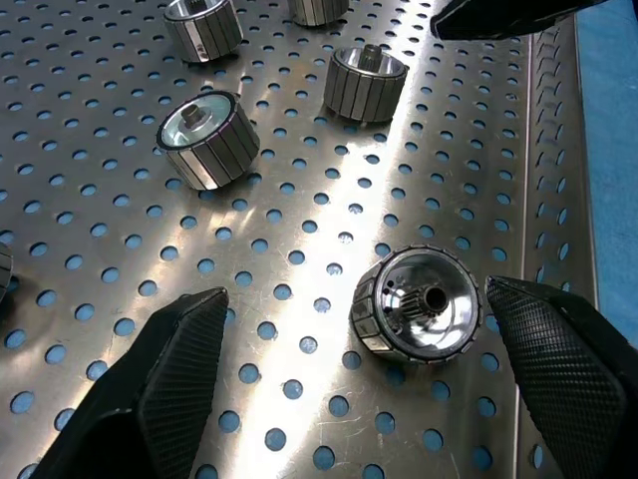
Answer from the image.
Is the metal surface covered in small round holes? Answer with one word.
Yes
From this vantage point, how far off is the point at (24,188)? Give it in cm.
14.7 centimeters.
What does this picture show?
Several short metallic cylinders with ridged sides sit on a perforated metal surface, with black gripper fingers reaching in from the bottom.
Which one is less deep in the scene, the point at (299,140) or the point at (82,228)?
The point at (82,228).
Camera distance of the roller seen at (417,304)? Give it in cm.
10.5 centimeters.
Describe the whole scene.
A shiny metal sheet full of round holes fills most of the view, with blue showing through the holes and along the right side. Several short, ridged metallic cylinders are spread across it. Two black gripper fingers with textured pads come in from the lower left and lower right, and another dark object is at the top right.
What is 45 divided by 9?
It is 5.
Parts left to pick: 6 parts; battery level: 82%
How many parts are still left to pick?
There are 6 parts left to pick.
